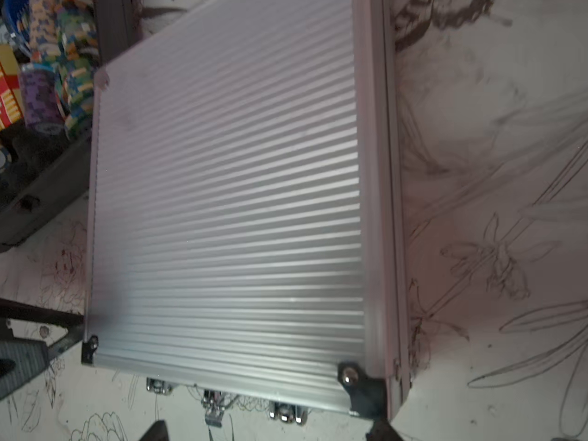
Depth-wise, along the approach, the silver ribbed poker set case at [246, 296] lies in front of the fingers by 0.067 meters.
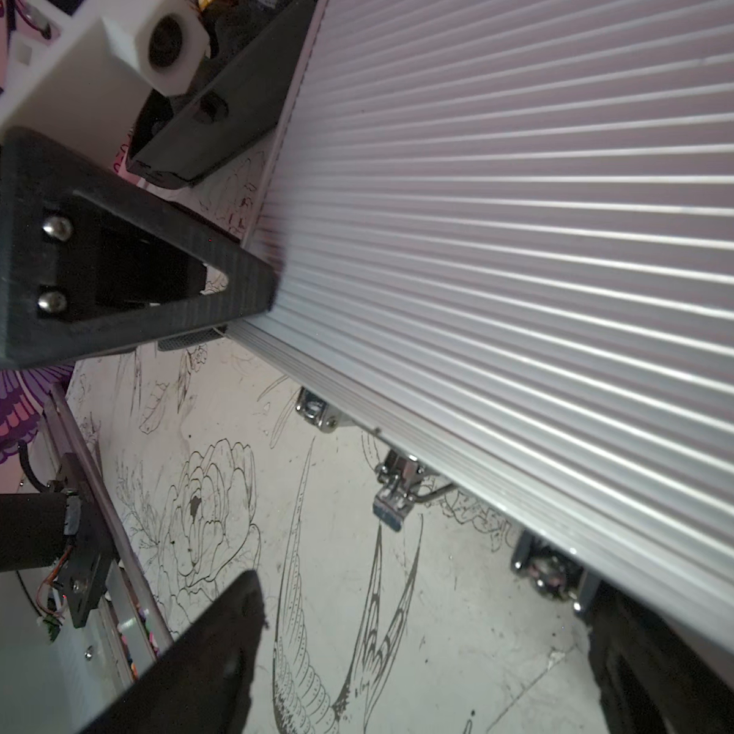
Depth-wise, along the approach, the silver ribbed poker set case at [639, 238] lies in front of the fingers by 0.015 meters.
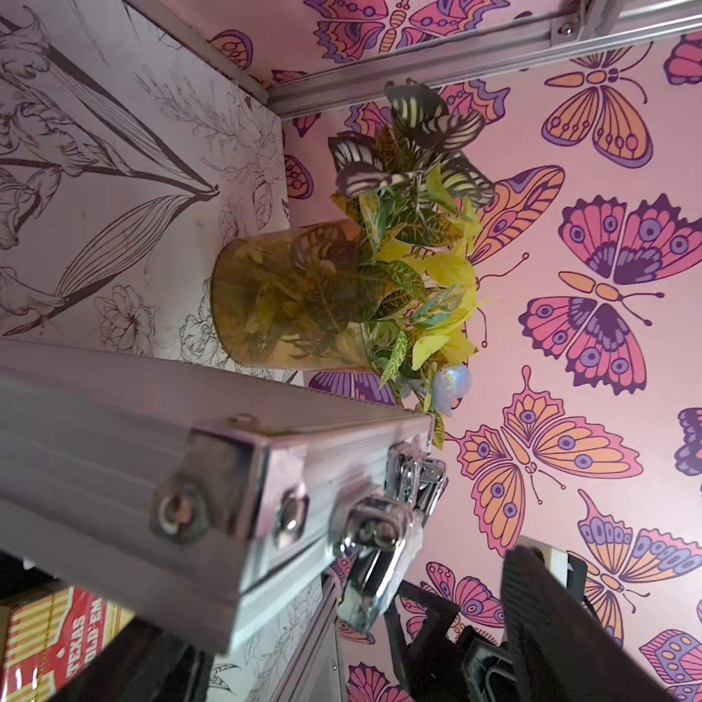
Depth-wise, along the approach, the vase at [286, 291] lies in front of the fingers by 0.296 meters.
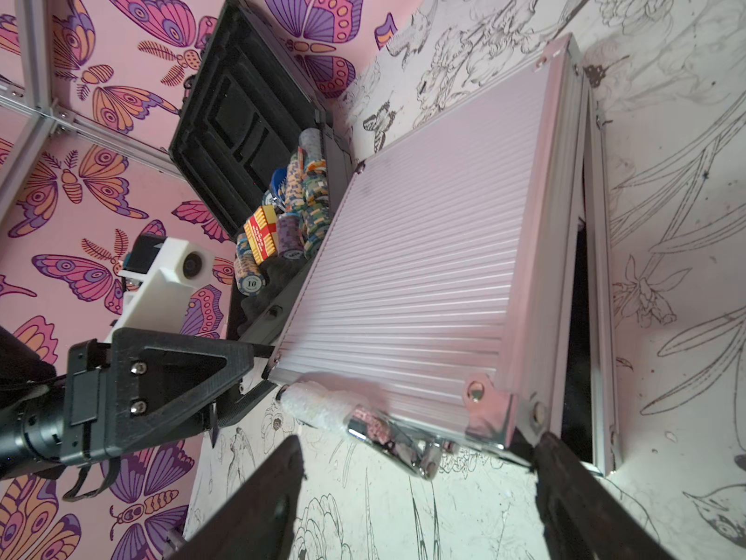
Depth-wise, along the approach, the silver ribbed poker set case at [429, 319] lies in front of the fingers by 0.063 meters.
